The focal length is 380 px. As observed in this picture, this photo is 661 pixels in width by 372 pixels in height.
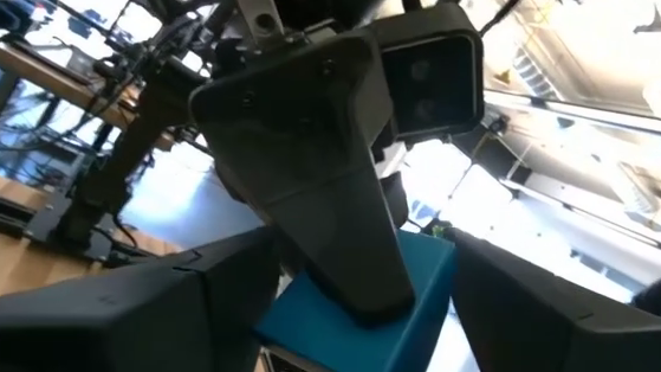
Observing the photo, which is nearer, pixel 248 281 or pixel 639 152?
pixel 248 281

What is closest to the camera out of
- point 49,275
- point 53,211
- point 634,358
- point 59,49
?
point 634,358

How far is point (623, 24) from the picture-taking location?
8.702ft

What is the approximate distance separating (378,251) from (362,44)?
0.058m

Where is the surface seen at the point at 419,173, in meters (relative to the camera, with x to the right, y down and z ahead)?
(1.116, -0.157, 4.847)

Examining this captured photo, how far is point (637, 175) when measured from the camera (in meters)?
3.911

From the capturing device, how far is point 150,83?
1.555 feet

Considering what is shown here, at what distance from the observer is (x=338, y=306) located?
0.292ft

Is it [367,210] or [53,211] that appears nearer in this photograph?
[367,210]

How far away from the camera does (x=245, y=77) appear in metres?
0.105

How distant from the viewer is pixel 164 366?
4.6 centimetres

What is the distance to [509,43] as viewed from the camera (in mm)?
3482

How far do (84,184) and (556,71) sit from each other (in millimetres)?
4026

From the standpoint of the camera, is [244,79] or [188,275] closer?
[188,275]

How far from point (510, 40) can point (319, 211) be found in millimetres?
3976

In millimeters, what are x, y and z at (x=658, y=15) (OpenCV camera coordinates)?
(1894, -982, 2199)

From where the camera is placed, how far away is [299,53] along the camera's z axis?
10.6 centimetres

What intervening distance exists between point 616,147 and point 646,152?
0.395 meters

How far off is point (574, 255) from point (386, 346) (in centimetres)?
543.2

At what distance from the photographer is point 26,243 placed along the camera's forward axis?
0.601m

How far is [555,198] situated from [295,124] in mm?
5451

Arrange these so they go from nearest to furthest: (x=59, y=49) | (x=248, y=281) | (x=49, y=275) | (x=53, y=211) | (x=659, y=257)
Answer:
(x=248, y=281), (x=49, y=275), (x=53, y=211), (x=59, y=49), (x=659, y=257)

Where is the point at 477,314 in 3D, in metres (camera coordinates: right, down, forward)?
(0.033, 0.029, 0.087)
